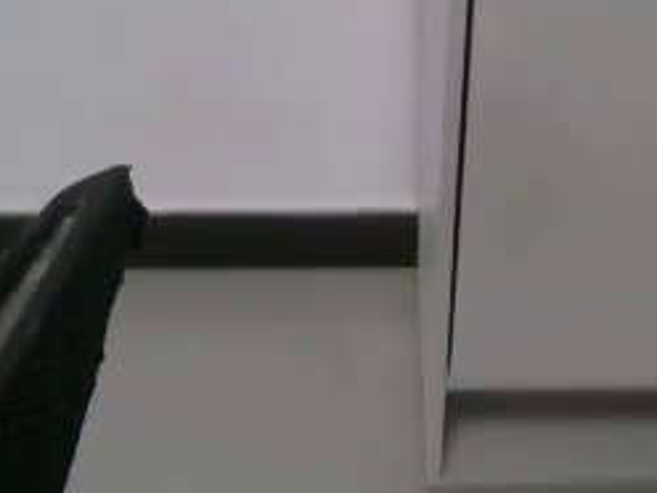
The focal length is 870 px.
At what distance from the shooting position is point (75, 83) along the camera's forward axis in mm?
623

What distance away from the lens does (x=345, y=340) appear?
65.8 cm

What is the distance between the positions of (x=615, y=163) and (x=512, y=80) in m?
0.068

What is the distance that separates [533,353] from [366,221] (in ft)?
0.806

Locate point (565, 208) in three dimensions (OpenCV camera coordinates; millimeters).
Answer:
(111, -18, 398)

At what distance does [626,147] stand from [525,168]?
0.046m

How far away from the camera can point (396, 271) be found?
700mm

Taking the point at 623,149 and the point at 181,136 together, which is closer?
the point at 623,149

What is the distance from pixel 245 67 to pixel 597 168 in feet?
0.998

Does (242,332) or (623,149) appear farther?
(242,332)

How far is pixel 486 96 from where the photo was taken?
35.9 cm

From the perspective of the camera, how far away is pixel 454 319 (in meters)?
0.450

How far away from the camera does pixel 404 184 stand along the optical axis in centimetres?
67.1

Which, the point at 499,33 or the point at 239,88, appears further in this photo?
the point at 239,88

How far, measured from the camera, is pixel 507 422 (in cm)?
57.4

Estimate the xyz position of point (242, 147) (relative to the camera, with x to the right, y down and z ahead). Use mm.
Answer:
(-65, -75, 652)

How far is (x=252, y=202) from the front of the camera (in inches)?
26.97

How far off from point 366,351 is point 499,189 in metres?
0.283

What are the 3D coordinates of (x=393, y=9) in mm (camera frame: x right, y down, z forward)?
(44, -161, 576)

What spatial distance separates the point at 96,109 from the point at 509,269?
352 mm

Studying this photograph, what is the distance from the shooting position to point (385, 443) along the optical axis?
594 mm
